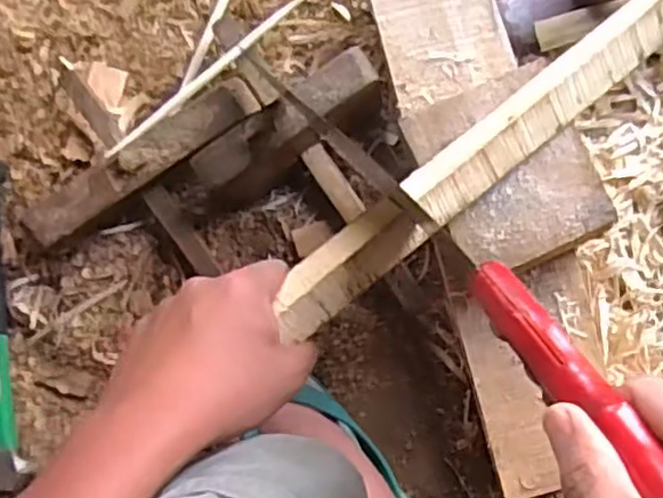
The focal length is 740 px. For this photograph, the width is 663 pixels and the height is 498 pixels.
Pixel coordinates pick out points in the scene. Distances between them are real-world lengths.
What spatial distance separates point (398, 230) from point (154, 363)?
0.151 metres

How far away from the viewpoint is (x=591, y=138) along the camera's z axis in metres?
0.552

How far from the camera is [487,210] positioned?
0.464 m

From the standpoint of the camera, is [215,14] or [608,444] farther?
[215,14]

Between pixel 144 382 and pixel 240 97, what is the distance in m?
0.272

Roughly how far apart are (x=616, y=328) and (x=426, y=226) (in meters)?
0.191

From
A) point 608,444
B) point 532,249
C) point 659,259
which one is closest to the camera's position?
point 608,444

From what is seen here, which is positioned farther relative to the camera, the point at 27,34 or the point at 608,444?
the point at 27,34

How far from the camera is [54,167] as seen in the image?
2.087 ft

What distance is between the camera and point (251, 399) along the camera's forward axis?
0.398 metres

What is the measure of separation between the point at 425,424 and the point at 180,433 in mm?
258

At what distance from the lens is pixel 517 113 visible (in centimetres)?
44.9

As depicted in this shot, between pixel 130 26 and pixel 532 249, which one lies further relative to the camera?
pixel 130 26

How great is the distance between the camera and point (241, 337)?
407 millimetres

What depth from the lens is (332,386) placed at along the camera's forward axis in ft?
1.957

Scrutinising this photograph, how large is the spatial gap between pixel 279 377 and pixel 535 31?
0.328 meters

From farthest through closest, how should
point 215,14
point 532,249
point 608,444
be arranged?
1. point 215,14
2. point 532,249
3. point 608,444

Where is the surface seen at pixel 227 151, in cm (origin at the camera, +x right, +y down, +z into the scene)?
(-6.7, -6.5, 55.8)

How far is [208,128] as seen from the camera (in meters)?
0.591

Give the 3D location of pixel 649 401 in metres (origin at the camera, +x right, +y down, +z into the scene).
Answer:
(0.111, 0.053, 0.237)

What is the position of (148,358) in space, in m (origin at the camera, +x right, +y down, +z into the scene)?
(-0.088, 0.057, 0.394)

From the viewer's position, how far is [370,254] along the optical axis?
1.439 feet

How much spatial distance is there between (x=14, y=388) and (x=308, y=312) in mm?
312
